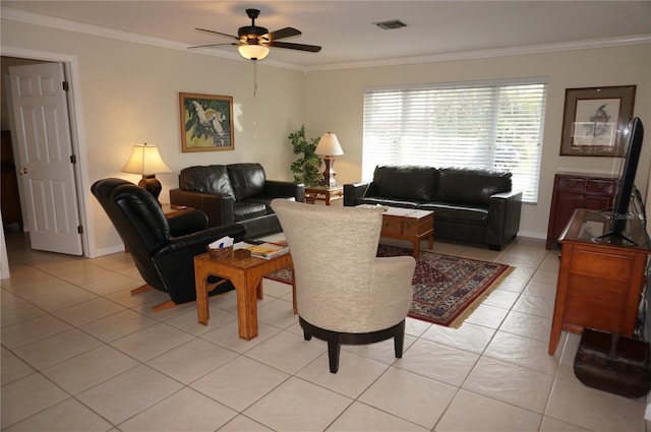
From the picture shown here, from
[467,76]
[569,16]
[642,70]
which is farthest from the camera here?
[467,76]

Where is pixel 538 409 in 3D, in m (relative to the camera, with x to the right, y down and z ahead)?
(1.09, 0.99, 2.23)

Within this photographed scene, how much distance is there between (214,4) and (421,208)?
3282mm

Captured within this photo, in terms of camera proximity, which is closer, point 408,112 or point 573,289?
point 573,289

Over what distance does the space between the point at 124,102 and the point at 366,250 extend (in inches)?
154

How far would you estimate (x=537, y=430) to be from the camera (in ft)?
6.78

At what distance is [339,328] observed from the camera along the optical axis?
246 centimetres

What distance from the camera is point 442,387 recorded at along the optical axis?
7.90ft

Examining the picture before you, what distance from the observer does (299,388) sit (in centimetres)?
240

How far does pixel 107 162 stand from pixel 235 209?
1.50 m

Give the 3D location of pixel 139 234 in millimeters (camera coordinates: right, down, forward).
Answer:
(-1284, 127, 3000)

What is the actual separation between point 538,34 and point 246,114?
3932 millimetres

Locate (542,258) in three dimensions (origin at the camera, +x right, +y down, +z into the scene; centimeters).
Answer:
(243, 48, 484)

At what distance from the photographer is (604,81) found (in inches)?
200

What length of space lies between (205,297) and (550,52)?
4975mm

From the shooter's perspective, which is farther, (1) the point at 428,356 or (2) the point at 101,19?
(2) the point at 101,19

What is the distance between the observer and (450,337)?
3.00 m

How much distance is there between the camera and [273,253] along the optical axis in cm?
309

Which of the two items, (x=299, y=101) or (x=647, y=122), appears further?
(x=299, y=101)

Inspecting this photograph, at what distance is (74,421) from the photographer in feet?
6.98

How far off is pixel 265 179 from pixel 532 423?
506 cm

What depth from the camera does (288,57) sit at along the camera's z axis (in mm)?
6461

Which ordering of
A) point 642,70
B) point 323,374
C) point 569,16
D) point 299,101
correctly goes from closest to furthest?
point 323,374 < point 569,16 < point 642,70 < point 299,101
